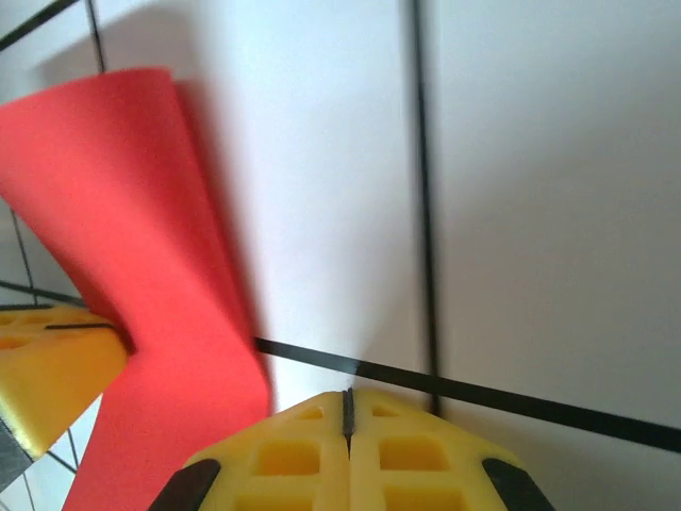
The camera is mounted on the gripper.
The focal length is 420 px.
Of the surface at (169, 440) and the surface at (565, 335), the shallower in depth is the surface at (565, 335).
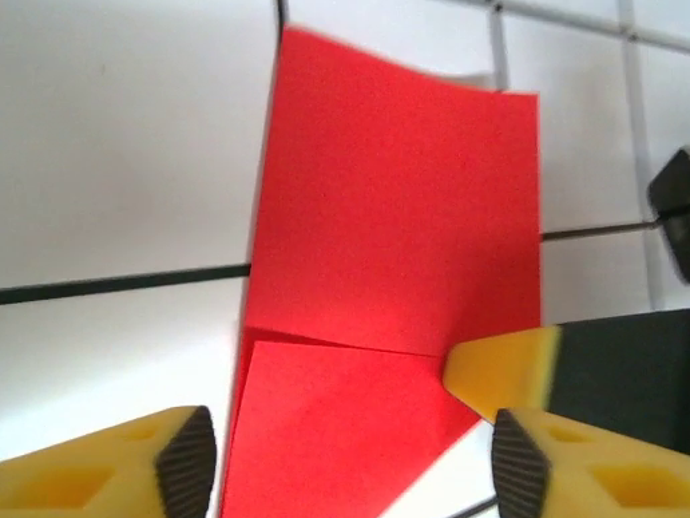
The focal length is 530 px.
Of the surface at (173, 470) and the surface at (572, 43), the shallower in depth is the surface at (173, 470).
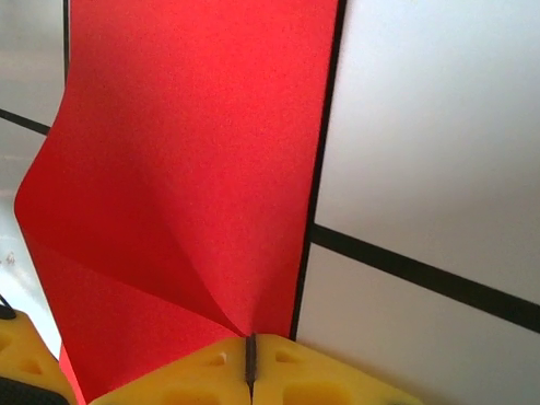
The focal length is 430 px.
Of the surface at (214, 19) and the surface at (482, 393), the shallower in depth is the surface at (482, 393).
